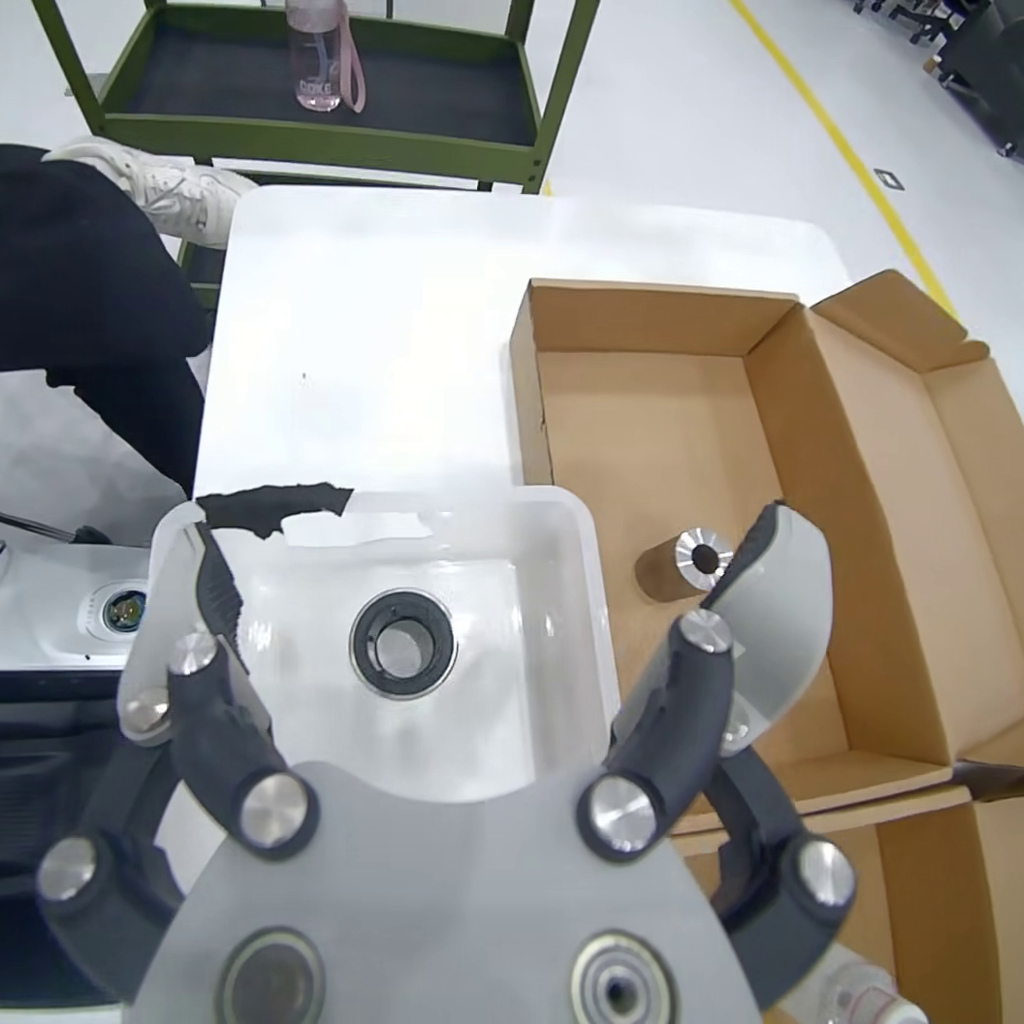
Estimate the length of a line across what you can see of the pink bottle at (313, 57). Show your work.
Physical size ~ 10.3 cm
Edges: (289, 60), (357, 52)
Size in the image = sqrt((357 - 289)**2 + (60 - 52)**2) = 68 px
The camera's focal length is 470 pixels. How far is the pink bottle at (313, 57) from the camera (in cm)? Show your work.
Distance = focal length * physical size / size in the image = 470 * 10.3 / 68 = 71.2 cm
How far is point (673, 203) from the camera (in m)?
1.34
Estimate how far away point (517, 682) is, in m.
0.28
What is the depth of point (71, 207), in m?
0.38
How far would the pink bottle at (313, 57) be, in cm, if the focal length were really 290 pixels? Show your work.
Distance = focal length * physical size / size in the image = 290 * 10.3 / 68 = 43.9 cm
